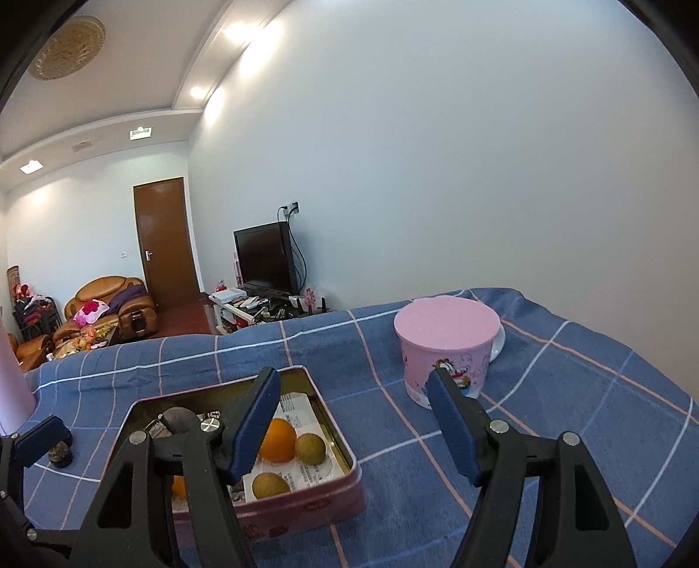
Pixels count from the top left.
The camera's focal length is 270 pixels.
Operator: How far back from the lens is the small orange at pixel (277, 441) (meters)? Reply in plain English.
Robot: Looks like 0.187 m.
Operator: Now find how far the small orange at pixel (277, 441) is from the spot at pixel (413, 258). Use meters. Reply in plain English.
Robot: Just about 1.001 m.
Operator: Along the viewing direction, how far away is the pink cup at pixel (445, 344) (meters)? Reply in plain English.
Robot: Maybe 0.208 m.
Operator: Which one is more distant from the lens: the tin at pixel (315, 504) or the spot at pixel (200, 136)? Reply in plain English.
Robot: The more distant is the spot at pixel (200, 136).
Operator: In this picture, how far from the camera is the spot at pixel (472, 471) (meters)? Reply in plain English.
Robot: It's roughly 0.061 m from the lens.
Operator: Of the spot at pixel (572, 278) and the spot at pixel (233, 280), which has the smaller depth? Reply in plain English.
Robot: The spot at pixel (572, 278), I think.
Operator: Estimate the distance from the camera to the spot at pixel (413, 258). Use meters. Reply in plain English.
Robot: The depth is 1.093 m.
